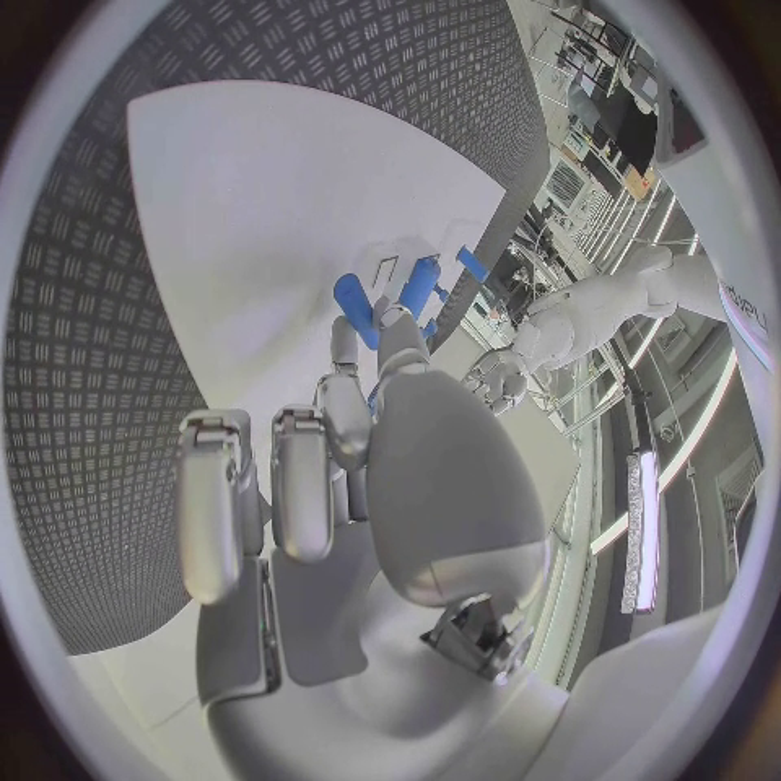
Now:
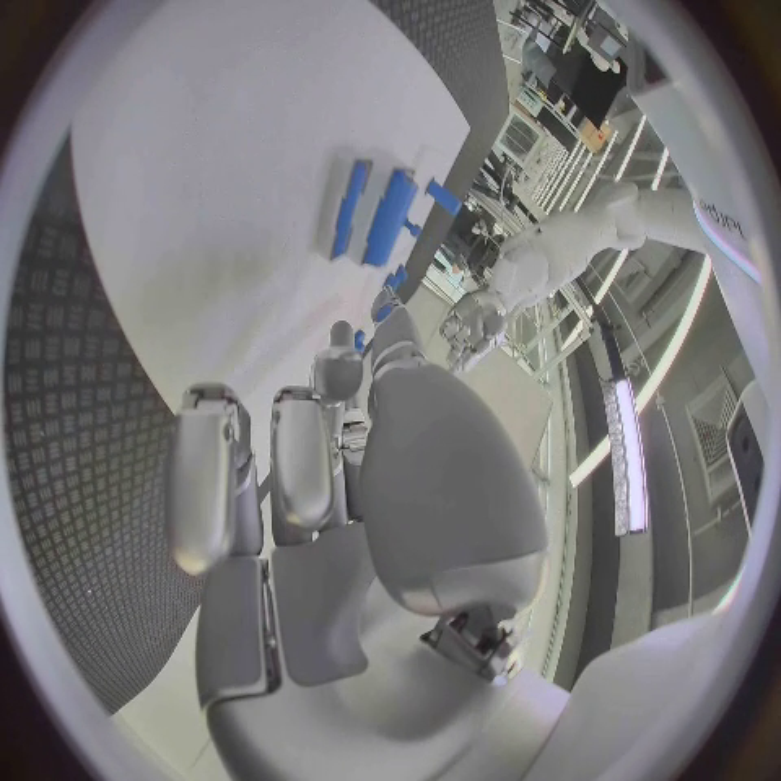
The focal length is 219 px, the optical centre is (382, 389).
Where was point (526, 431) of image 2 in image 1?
[550, 489]
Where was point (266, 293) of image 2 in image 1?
[304, 356]
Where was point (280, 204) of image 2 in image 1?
[318, 295]
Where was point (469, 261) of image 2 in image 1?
[509, 306]
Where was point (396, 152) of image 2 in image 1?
[424, 233]
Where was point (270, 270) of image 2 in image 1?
[309, 340]
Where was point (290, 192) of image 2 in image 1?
[326, 286]
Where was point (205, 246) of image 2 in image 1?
[260, 329]
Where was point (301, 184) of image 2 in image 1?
[336, 278]
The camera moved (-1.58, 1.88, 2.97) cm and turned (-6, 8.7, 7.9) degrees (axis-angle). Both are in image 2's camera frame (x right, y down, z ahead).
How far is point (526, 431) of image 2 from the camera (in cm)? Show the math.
Same point in image 1: (550, 489)
Lens distortion: too large to triangulate
Depth by eye: about 129.9 cm
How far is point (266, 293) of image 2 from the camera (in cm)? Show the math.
Same point in image 1: (304, 356)
Lens distortion: too large to triangulate
Depth by eye: about 11.2 cm
